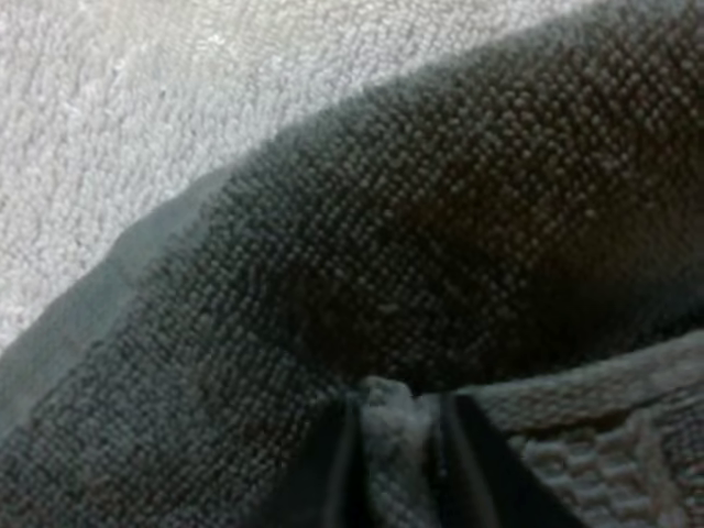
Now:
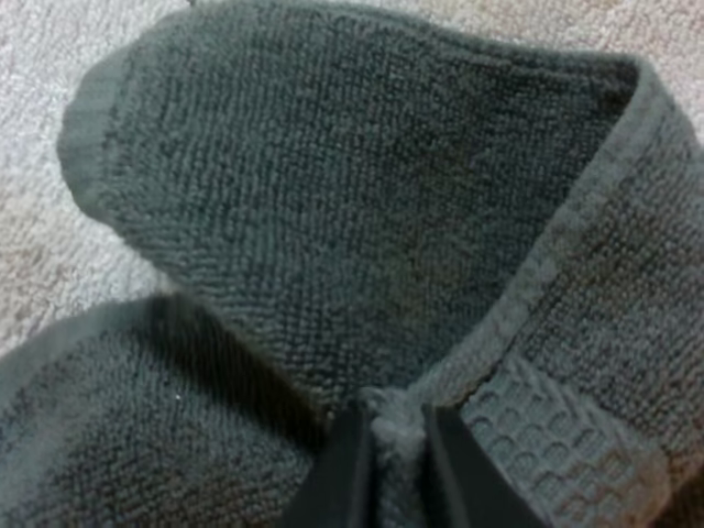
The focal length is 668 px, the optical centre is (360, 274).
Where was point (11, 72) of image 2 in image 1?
out of view
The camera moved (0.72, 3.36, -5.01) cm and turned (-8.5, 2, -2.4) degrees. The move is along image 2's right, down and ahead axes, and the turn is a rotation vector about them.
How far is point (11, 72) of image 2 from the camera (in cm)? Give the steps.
Same point in image 1: out of view, so can't triangulate
Depth by eye ~ 19.1 cm
